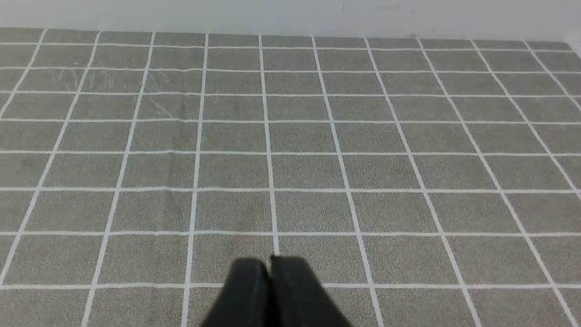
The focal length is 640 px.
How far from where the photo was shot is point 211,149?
1.301ft

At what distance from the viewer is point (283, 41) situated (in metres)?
0.527

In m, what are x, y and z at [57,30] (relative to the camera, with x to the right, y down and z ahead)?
(-0.195, -0.111, 0.520)

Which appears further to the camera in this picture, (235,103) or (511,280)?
(235,103)

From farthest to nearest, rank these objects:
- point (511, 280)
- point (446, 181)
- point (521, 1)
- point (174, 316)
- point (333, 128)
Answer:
1. point (521, 1)
2. point (333, 128)
3. point (446, 181)
4. point (511, 280)
5. point (174, 316)

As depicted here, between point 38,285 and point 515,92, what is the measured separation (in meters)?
0.353

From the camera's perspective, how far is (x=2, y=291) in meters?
0.293

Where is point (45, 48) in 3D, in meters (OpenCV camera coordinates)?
(-0.195, -0.092, 0.492)

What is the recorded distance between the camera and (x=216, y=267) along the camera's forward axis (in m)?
0.315

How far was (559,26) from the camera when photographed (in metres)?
0.543

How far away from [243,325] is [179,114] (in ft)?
1.144

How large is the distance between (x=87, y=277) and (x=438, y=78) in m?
0.304

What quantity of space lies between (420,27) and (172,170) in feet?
0.880

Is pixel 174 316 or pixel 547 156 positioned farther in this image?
pixel 547 156

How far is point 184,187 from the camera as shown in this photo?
36.4cm

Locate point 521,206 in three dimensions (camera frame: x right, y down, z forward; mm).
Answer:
(129, 24, 369)

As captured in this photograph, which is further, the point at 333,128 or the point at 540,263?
the point at 333,128

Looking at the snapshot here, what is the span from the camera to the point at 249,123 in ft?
1.391

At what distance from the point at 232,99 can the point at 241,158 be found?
0.072 m

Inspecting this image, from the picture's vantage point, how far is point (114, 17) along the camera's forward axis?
20.35 inches

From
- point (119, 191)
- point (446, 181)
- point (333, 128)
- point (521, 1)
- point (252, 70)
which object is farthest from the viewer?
point (521, 1)

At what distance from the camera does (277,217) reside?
34.7cm

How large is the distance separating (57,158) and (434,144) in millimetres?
236
